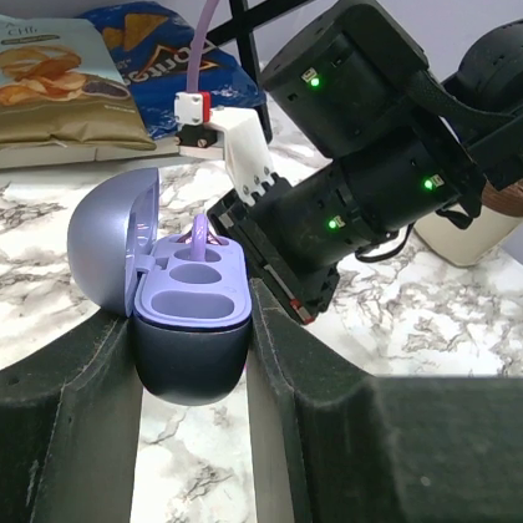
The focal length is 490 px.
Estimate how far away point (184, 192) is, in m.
0.53
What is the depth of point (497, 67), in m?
0.23
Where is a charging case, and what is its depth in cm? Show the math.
Position in the image: (184, 304)
Edge pixels: (103, 182), (236, 382)
Span in pixels = sqrt((236 - 103)**2 + (382 - 182)**2) = 240 px
Actual span ~ 5.5 cm
Depth = focal length * actual span / span in pixels = 490 * 5.5 / 240 = 11.2 cm
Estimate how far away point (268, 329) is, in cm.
10.3
